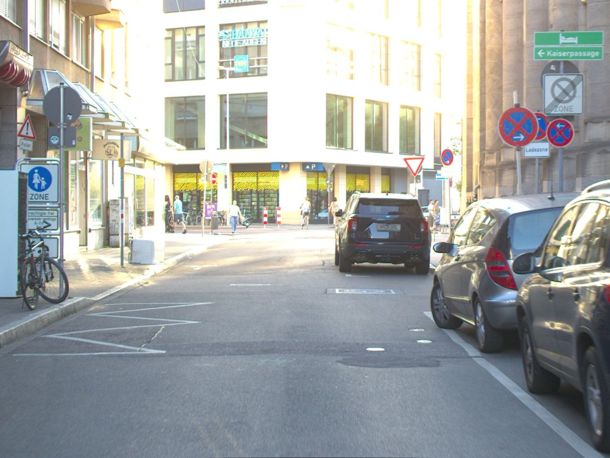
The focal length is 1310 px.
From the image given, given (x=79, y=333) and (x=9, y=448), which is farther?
(x=79, y=333)

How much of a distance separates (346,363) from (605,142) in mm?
12456

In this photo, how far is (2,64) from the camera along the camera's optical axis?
24.7 metres

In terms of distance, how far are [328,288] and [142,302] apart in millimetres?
3953

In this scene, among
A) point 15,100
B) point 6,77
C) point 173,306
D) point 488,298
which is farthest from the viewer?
point 15,100

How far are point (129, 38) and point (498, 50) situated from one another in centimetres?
1253

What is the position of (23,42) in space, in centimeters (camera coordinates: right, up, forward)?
(-542, 356, 2519)

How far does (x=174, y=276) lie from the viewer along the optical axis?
2686 centimetres

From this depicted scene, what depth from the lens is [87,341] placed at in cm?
1461

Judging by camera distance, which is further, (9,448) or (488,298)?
(488,298)

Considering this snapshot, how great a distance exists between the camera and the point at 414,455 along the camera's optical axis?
8077mm

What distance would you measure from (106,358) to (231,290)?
9729 millimetres

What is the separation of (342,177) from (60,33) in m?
49.2

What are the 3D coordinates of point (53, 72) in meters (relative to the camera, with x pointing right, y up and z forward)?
(-5.61, 3.46, 29.10)

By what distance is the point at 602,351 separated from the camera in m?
8.42

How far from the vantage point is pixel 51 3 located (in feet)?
101

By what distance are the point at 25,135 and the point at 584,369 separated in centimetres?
2070

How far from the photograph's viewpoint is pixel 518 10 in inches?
1332

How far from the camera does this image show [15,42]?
82.1 ft

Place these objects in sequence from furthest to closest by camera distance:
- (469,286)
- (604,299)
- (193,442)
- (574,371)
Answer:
1. (469,286)
2. (574,371)
3. (193,442)
4. (604,299)

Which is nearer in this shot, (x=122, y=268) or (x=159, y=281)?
(x=159, y=281)

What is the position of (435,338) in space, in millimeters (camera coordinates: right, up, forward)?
(1493, -1244, 14932)

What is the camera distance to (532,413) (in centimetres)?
976
